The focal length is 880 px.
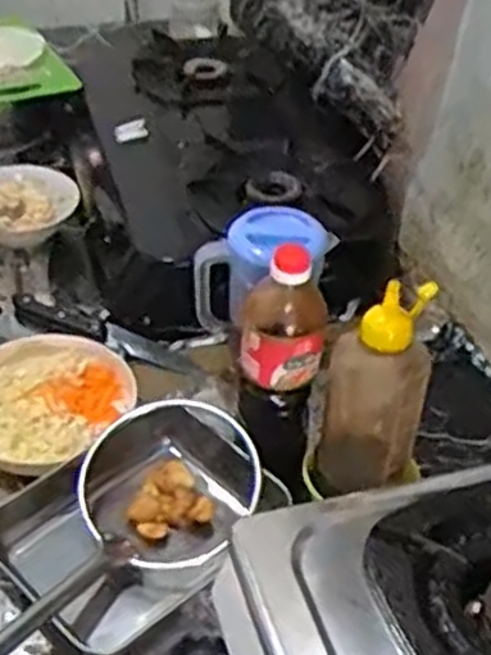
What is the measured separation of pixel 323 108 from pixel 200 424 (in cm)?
54.6

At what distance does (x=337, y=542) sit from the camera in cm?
69.6

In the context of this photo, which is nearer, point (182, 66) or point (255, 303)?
point (255, 303)

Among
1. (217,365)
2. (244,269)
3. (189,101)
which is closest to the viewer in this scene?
(244,269)

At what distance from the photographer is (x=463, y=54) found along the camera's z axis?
3.245 feet

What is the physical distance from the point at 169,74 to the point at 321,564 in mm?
830

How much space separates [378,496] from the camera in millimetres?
739

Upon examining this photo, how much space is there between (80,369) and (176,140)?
0.425m

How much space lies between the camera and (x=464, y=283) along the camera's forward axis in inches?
41.83

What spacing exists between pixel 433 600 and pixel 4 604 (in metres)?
0.373

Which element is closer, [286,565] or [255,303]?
[286,565]

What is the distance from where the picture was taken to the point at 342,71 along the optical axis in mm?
1188

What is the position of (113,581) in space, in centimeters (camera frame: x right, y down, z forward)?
(-11.8, 22.6, 77.3)

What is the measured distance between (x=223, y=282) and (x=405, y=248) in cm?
31.6

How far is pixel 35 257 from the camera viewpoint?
1.131 meters

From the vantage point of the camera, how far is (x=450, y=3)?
977 millimetres

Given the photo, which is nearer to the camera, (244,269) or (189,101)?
(244,269)

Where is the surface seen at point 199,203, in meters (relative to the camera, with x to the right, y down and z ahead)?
(-0.055, -0.147, 1.061)

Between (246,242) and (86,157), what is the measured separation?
1.413 ft

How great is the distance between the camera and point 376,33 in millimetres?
1107

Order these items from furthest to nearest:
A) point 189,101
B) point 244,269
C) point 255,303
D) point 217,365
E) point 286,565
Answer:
point 189,101
point 217,365
point 244,269
point 255,303
point 286,565

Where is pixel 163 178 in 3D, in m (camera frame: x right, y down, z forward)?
(-0.114, -0.206, 1.242)

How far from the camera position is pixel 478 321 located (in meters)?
1.056
